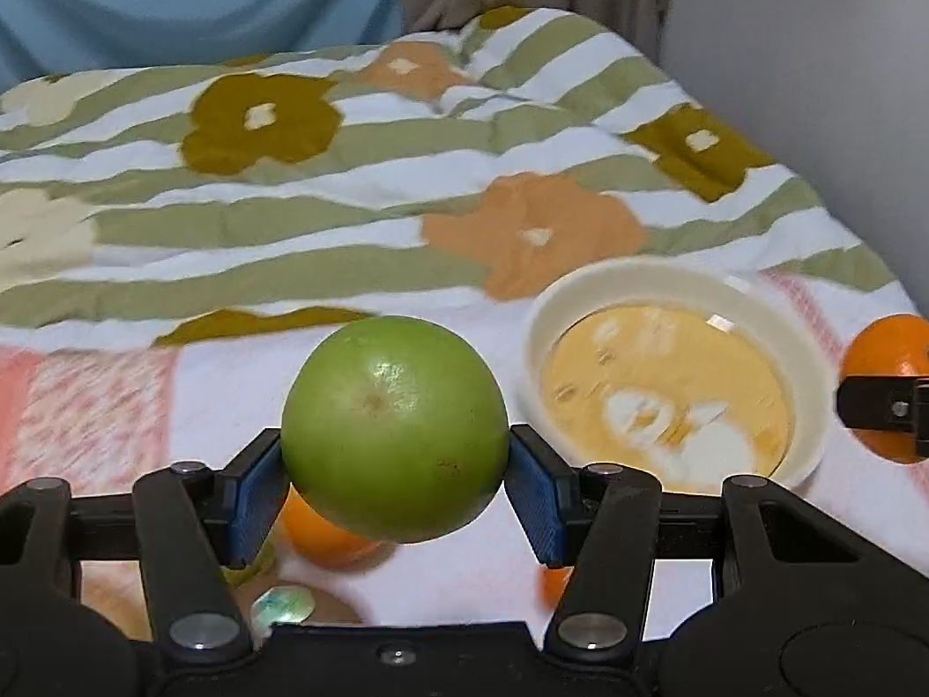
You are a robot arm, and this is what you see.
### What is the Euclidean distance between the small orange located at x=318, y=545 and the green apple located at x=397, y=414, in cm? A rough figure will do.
19 cm

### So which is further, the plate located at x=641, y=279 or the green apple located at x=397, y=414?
the plate

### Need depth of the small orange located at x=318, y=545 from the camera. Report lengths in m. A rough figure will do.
0.29 m

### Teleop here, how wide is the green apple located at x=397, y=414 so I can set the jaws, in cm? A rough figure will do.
5 cm

